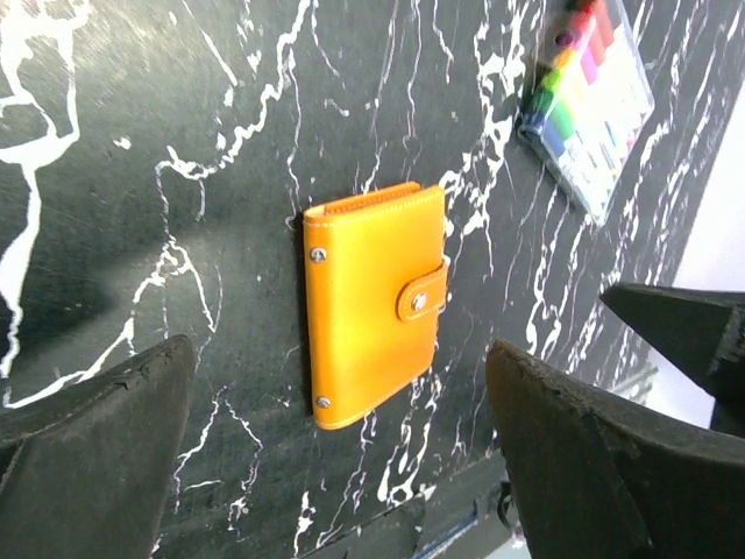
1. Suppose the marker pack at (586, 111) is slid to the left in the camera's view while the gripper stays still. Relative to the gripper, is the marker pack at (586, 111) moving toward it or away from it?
Toward it
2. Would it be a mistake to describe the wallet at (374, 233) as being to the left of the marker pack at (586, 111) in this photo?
No
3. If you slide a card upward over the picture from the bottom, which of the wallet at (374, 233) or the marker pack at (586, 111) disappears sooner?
The wallet
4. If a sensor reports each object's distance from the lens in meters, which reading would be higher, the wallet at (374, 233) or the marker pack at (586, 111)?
The marker pack
